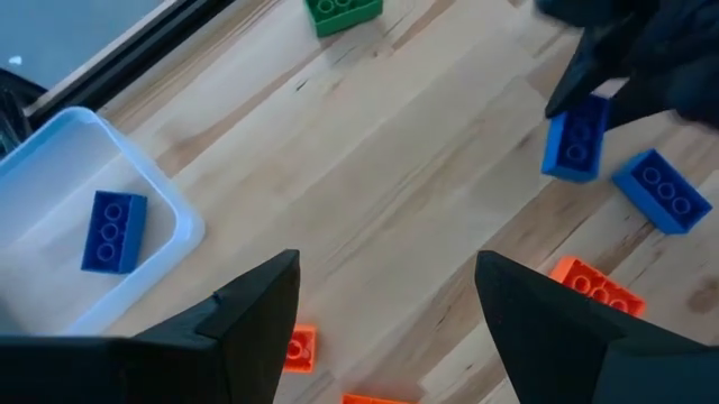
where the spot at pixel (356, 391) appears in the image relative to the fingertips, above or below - Below.
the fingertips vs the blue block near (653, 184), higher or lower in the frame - Lower.
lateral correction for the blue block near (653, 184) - Right.
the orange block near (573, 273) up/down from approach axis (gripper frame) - Down 91 millimetres.
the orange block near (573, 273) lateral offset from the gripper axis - Right 154 millimetres.
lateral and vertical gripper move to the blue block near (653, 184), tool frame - Right 225 millimetres and down 28 millimetres.
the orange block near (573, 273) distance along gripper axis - 151 millimetres.
